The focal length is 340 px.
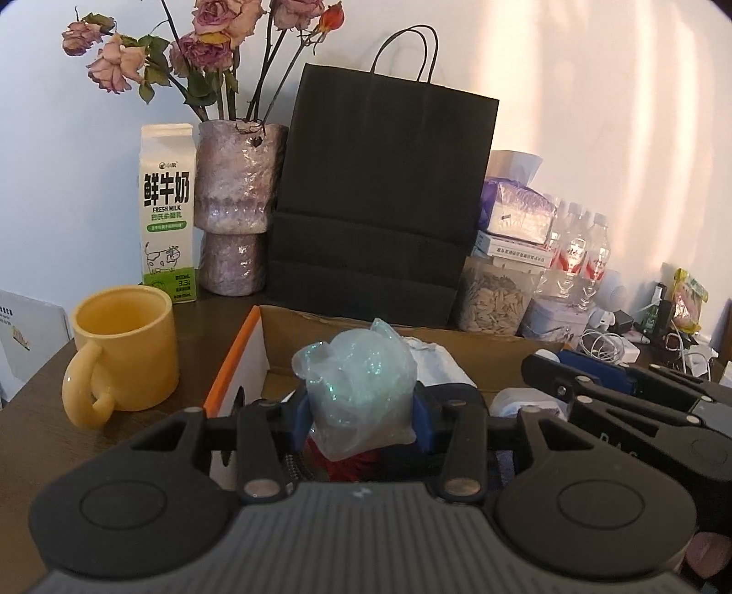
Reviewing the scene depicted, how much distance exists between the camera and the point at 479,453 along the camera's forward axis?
0.072 m

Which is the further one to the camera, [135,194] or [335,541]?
[135,194]

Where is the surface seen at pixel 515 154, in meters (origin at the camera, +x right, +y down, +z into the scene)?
(0.214, -0.211, 0.412)

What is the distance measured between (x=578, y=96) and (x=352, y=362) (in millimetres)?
638

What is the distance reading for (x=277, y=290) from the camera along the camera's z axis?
18.17 inches

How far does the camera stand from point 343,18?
23.8 centimetres

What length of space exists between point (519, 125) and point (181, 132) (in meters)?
0.510

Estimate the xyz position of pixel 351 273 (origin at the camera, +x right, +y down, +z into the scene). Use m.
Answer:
(-0.016, -0.042, 0.451)

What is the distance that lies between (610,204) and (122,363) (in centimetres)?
78.0

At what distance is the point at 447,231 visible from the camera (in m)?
0.425

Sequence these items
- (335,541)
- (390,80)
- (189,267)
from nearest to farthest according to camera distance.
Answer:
(335,541) → (390,80) → (189,267)

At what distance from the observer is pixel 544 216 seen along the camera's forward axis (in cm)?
40.2

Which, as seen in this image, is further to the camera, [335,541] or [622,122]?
[622,122]

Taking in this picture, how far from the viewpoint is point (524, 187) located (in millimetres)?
390

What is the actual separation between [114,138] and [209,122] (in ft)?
0.974

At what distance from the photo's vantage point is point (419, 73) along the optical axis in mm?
419

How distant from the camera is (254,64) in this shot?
40.8 centimetres

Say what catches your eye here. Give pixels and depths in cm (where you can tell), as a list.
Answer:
- crumpled clear plastic bag [359,392]
- seed jar [498,301]: 46.2 cm
- yellow mug [123,352]: 20.8 cm
- milk carton [167,214]: 35.7 cm
- black paper bag [384,196]: 41.2 cm
- open cardboard box [320,329]: 30.8 cm
